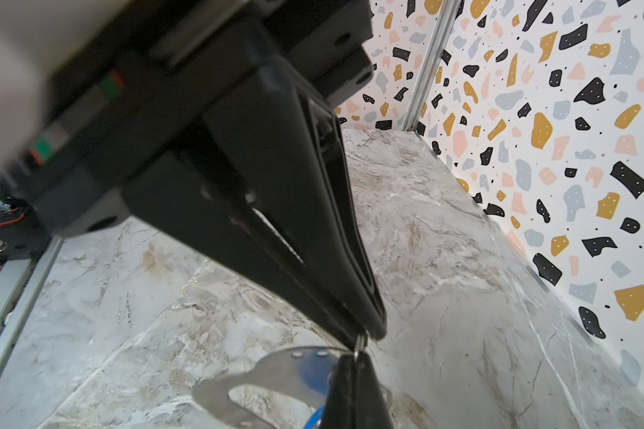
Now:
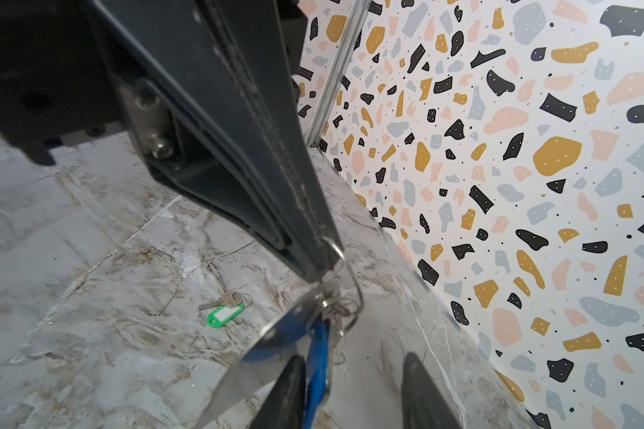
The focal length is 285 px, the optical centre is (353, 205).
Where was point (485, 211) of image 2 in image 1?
[637, 195]
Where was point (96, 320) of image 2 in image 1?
[225, 283]
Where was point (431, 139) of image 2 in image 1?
[555, 107]
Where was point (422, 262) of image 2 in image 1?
[538, 256]
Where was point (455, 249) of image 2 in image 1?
[586, 243]
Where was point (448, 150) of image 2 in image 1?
[580, 119]
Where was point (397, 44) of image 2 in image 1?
[509, 0]
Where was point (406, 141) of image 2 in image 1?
[520, 114]
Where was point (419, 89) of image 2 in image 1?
[538, 49]
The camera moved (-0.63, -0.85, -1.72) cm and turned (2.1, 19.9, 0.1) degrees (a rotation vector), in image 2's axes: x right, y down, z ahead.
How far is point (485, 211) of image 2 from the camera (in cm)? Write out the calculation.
In image 1: (637, 195)
Lens distortion: small
Corrected for the turn = (637, 195) rotated by (-2.1, -19.9, -0.1) degrees = (486, 206)
Parallax in y = 206 − 211 = -5 px, too small to triangulate
Depth ≈ 55.0 cm
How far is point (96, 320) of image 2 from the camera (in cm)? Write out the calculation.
In image 1: (225, 283)
Lens distortion: small, but non-square pixels can throw off triangulation
Depth ≈ 31.0 cm
